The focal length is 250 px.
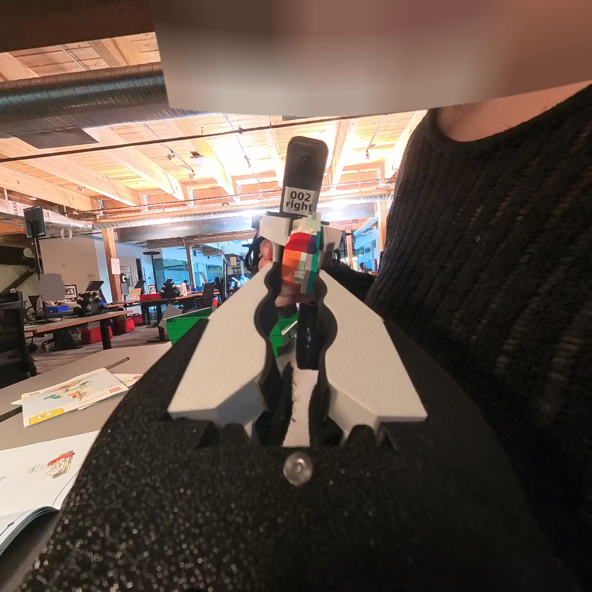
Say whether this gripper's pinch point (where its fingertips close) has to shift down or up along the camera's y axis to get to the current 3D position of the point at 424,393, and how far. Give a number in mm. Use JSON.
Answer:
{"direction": "down", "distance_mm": 42}

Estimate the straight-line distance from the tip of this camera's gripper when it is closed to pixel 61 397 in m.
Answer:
0.528

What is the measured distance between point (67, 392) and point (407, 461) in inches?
23.91

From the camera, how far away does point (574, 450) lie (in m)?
0.093

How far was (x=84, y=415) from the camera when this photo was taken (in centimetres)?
36.8

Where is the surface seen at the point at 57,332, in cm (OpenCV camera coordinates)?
(-446.4, 67.9, 465.5)

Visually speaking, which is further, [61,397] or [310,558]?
[61,397]

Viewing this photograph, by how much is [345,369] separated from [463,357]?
9.7 cm

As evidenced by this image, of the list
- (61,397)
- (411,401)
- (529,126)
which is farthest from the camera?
(61,397)

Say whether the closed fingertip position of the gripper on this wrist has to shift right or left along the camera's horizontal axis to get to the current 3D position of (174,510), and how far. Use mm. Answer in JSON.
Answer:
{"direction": "left", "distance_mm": 22}

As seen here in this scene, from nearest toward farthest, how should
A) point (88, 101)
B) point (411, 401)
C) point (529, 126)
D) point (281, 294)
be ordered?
point (411, 401) < point (529, 126) < point (281, 294) < point (88, 101)

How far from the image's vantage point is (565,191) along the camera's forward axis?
0.346ft

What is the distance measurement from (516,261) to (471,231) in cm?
3.6

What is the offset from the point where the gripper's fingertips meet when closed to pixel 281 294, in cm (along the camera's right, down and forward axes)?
(-1.6, 1.4, 12.5)

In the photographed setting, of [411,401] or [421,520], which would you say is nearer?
[421,520]

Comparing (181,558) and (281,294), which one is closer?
(181,558)

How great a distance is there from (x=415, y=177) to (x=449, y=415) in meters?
0.207

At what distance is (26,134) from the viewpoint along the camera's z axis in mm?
2496

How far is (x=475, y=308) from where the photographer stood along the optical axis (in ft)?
0.436

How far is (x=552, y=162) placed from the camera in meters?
0.114

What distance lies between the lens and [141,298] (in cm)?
456.2

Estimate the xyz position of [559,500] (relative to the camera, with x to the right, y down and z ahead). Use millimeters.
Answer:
(107, 83, 101)

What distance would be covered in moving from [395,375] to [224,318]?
63 millimetres

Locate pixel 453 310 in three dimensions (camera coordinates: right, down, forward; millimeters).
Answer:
(93, 9, 147)

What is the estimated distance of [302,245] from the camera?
13.3 cm

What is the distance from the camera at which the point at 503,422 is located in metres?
0.114

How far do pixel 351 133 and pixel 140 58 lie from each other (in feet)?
9.428
